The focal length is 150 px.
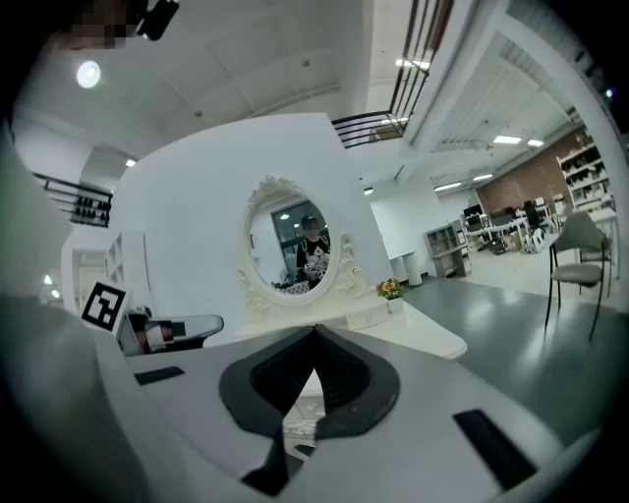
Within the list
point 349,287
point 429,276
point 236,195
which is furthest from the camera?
point 429,276

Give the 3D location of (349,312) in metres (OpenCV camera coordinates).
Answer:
(0.127, 0.237, 0.533)

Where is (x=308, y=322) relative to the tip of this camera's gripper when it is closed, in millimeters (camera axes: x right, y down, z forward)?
(-26, 244, 470)

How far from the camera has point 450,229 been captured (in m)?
2.978

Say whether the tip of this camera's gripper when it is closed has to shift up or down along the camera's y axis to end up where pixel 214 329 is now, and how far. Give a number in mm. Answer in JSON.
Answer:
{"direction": "down", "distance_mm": 49}

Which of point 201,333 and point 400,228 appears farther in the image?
point 400,228

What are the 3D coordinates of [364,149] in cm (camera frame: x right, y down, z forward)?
(86.9, -183.0, 230.5)

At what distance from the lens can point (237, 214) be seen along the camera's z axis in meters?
0.741

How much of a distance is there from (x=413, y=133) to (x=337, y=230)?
9.023ft

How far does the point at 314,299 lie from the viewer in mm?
673

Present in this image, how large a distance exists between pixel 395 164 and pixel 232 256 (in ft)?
10.235

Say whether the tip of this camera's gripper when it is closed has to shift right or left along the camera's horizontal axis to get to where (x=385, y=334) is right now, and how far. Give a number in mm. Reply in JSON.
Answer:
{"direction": "right", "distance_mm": 242}

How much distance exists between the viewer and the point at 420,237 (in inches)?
121.78

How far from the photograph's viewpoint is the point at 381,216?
326.2 cm

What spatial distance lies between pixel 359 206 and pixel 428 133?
7.956 ft

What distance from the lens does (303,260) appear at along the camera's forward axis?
0.750 metres

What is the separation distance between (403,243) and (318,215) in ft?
10.255

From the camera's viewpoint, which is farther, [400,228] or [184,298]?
[400,228]

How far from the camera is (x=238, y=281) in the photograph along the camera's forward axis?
2.366 ft

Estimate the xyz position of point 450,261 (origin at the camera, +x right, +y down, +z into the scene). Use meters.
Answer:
(3.223, 0.261, 2.824)

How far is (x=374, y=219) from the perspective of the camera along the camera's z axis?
70.4 cm

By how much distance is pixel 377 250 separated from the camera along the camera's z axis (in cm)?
68.9

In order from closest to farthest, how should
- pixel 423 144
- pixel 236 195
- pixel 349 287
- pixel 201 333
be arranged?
pixel 201 333 < pixel 349 287 < pixel 236 195 < pixel 423 144

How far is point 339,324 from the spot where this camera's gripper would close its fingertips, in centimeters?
56.2

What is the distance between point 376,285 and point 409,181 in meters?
3.875

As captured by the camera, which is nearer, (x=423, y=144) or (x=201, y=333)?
(x=201, y=333)

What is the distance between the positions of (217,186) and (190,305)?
2.445 ft
